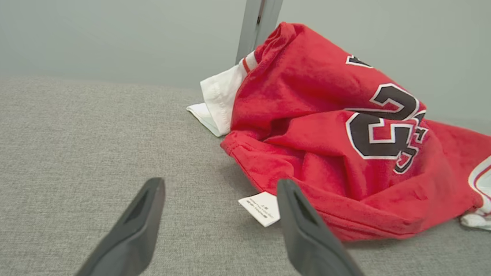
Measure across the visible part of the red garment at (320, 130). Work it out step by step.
Actual size ≈ 21.9 cm
Opposite edges: (241, 84), (461, 214)
Size in pixels = √((461 − 241)² + (214 − 84)²) = 256 px
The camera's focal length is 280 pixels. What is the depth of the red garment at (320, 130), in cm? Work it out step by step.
Distance = focal length × actual size / size in pixels = 280 × 21.9 / 256 = 24.0 cm
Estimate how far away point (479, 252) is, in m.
0.22
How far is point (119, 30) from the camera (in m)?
0.61
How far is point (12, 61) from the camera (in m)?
0.62
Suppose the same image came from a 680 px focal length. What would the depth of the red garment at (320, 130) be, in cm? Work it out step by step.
Distance = focal length × actual size / size in pixels = 680 × 21.9 / 256 = 58.2 cm
